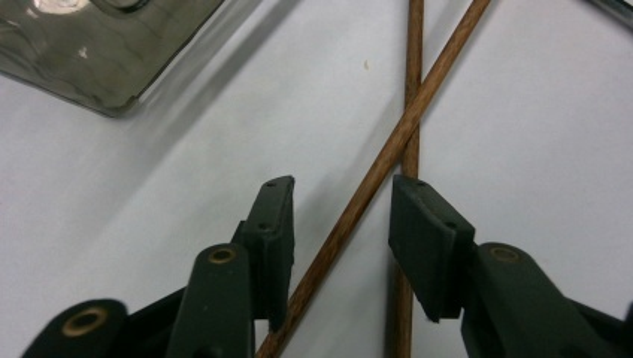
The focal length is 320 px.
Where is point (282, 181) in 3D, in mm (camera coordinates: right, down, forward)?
(-9, 1, 96)

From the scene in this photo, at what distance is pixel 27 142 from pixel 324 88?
12.7cm

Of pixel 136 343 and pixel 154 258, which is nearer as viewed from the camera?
pixel 136 343

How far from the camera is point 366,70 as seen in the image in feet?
0.422

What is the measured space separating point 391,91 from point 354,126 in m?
0.020

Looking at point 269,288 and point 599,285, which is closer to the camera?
point 269,288

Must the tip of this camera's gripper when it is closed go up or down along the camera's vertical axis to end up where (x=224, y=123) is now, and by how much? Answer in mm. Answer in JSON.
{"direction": "up", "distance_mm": 29}

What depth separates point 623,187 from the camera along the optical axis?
118 millimetres

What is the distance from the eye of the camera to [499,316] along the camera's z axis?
55 millimetres

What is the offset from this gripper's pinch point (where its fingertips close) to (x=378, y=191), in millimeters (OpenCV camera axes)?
(14, -2, 11)

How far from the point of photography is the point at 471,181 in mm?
121

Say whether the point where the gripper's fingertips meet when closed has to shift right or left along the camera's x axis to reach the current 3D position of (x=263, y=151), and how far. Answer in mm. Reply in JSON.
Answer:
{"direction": "left", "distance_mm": 31}

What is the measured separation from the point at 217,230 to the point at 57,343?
76 mm

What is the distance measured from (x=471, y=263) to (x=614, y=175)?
94 mm

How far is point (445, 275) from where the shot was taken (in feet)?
0.231

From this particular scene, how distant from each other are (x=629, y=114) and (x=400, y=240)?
10.7cm

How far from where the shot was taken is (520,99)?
0.405 ft

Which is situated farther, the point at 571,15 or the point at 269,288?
the point at 571,15

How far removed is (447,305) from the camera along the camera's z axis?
73mm

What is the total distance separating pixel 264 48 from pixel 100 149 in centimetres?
8.0

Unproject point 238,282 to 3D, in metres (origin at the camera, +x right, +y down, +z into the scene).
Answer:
(-0.014, 0.019, 0.060)

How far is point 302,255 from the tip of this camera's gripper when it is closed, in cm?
2.9

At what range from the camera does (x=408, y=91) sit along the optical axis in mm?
126

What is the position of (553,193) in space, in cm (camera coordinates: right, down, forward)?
(8.8, 0.5, 11.9)

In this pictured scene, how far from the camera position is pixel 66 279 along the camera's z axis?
0.127 meters
